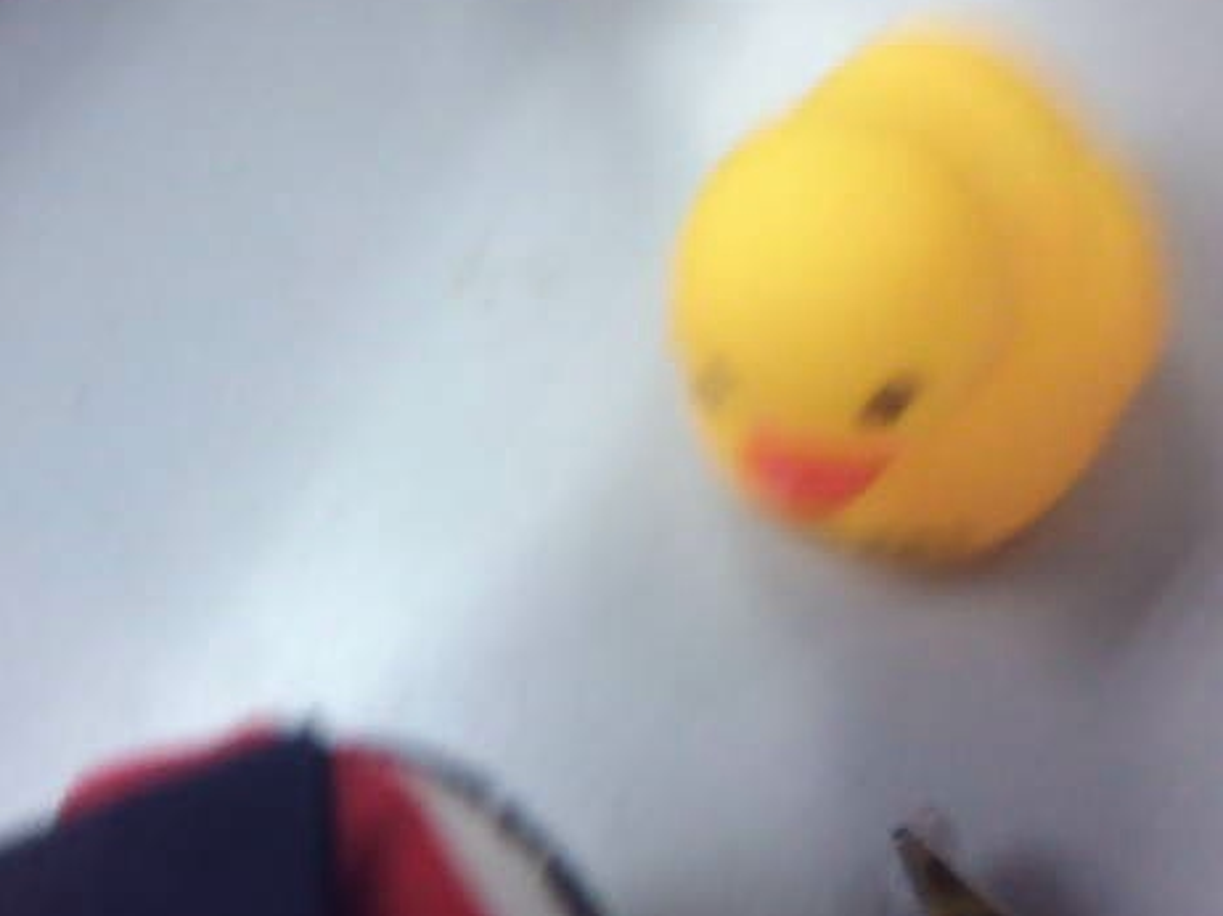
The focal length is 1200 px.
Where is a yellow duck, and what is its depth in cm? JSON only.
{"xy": [914, 295], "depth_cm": 9.1}
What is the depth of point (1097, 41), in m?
0.139
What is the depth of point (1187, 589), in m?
0.109
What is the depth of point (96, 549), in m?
0.172
